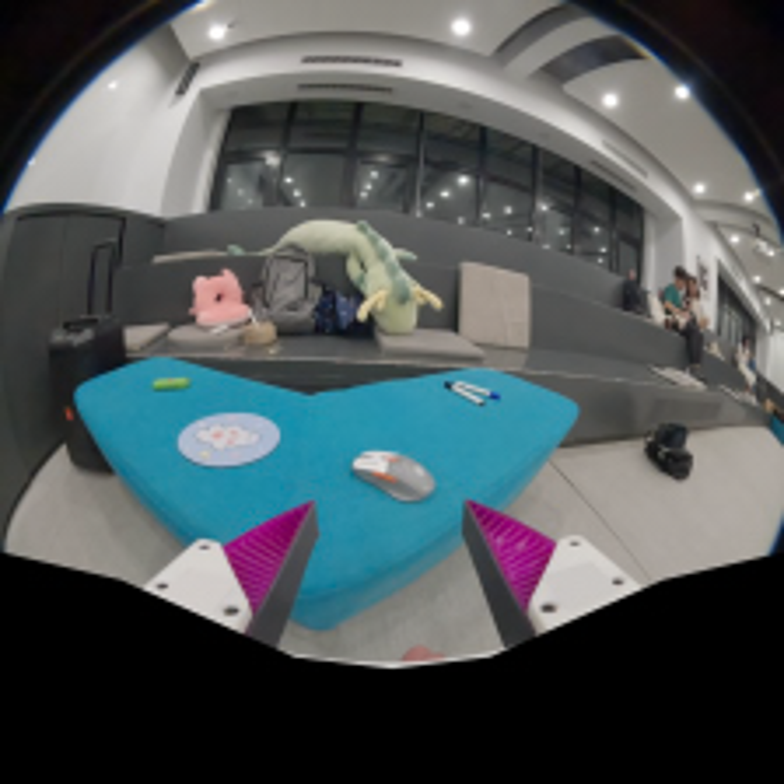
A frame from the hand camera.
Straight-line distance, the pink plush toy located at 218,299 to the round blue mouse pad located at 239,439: 120.0 cm.
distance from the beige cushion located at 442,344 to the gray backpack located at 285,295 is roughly 76.7 cm
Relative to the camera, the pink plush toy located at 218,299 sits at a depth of 135.3 cm.
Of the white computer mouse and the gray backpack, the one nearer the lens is the white computer mouse.
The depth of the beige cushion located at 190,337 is 108.0 cm.
